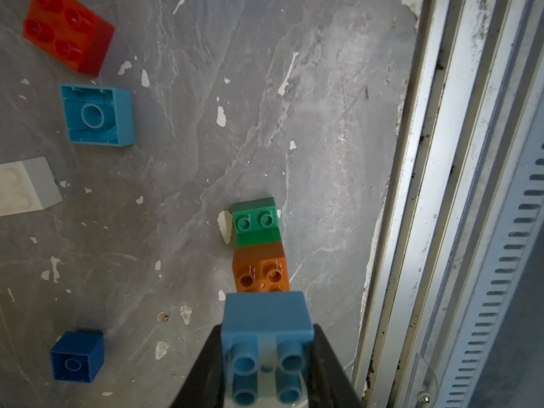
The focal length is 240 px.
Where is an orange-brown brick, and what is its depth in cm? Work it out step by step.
Pixel: (260, 263)
Edge pixels: (233, 273), (286, 266)
Span in pixels = sqrt((286 - 233)^2 + (273 - 266)^2) = 53 px
Real span: about 3.1 cm
Depth = focal length * real span / span in pixels = 240 * 3.1 / 53 = 14.0 cm
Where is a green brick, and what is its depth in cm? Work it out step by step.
Pixel: (250, 238)
Edge pixels: (235, 240), (280, 234)
Span in pixels = sqrt((280 - 235)^2 + (240 - 234)^2) = 45 px
Real span: about 3.0 cm
Depth = focal length * real span / span in pixels = 240 * 3.0 / 45 = 16.0 cm
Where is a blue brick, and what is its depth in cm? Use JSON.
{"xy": [98, 108], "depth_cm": 14.0}
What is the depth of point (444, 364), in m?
0.24
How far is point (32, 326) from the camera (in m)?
0.21
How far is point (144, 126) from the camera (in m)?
0.16
